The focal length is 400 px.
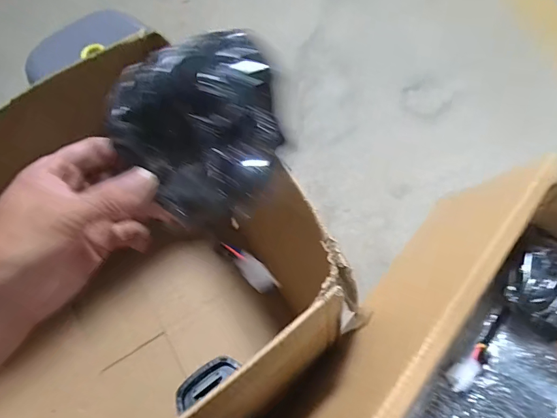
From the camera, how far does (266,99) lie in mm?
273

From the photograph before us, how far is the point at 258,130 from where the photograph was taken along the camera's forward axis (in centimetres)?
27.9

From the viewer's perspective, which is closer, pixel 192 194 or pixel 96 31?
pixel 192 194

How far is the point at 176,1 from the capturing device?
125.9cm

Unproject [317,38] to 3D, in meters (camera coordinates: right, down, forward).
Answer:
(0.106, -0.458, 1.078)

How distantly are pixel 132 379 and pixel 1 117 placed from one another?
471 millimetres

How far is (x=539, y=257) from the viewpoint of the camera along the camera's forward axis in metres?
0.42

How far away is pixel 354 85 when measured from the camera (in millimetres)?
1001

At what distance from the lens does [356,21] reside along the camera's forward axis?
1.09m

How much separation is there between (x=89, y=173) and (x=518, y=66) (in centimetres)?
108.2

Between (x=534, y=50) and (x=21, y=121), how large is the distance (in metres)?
1.14

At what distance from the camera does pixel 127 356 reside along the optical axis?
0.72 meters

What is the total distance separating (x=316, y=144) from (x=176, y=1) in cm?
71.9

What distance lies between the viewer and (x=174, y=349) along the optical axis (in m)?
0.74

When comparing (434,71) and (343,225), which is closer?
(343,225)

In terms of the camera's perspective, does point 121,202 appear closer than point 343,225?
Yes

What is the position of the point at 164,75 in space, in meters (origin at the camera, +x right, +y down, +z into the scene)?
(-0.074, -0.087, 0.261)

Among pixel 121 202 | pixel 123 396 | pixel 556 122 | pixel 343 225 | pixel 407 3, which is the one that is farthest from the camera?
pixel 407 3

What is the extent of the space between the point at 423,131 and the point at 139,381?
0.79 metres

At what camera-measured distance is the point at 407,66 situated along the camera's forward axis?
1016 millimetres

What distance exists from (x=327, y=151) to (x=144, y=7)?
754 millimetres

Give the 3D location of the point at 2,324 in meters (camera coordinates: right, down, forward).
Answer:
(-0.179, 0.075, 0.259)

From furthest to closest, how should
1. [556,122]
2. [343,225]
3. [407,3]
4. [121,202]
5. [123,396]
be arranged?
[407,3] → [556,122] → [343,225] → [123,396] → [121,202]
